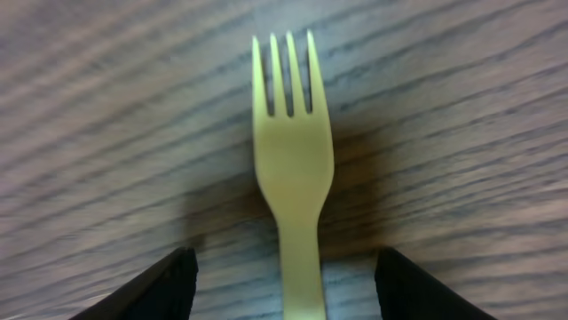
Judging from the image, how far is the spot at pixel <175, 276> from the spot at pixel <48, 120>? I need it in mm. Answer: 77
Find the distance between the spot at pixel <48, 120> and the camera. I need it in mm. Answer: 105
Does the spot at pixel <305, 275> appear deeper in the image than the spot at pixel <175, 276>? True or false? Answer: true
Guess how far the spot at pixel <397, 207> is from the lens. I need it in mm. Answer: 99
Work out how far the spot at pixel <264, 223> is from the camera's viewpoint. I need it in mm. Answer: 103
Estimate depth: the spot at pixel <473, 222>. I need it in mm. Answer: 98
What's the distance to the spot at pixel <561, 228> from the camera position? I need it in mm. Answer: 96
